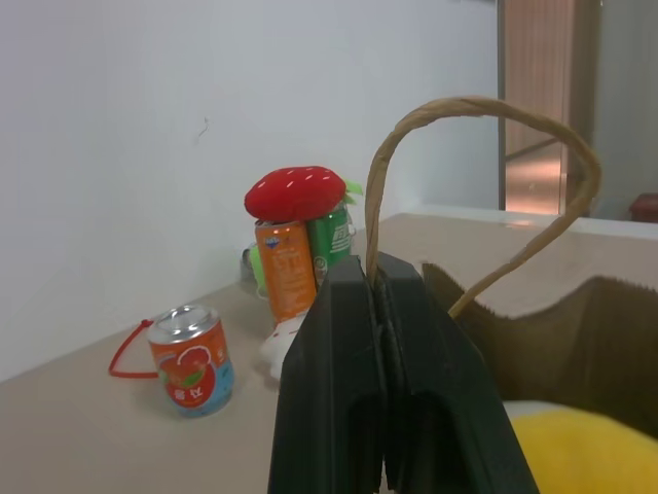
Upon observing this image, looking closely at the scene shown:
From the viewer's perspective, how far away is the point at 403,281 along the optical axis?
0.246ft

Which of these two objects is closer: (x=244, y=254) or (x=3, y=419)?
(x=3, y=419)

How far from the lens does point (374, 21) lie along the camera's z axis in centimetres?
79.3

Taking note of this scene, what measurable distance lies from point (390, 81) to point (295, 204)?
53.3 centimetres

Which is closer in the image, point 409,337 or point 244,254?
point 409,337

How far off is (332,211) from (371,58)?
0.484 m

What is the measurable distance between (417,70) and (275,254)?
2.112 feet

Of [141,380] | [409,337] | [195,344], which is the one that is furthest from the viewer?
[141,380]

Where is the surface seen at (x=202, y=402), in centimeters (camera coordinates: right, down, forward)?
(-11.1, 13.6, 35.4)

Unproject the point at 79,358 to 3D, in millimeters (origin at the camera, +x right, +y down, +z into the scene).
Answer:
(-310, 137, 497)

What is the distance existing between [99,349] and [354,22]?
2.319ft

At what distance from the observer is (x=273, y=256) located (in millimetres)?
436

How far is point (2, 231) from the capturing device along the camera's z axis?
44.3cm

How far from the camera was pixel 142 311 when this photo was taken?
549 mm

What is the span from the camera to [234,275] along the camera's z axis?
0.644m

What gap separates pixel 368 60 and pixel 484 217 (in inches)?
15.45

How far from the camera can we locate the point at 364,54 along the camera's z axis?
78.9 centimetres

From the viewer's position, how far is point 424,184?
3.083 ft

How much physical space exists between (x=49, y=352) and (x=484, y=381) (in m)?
0.562

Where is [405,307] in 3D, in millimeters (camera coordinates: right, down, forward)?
(13, 10, 69)

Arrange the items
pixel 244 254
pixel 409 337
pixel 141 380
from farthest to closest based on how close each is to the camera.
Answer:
pixel 244 254 → pixel 141 380 → pixel 409 337

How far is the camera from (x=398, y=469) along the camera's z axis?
0.065 m

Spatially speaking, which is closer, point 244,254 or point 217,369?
point 217,369
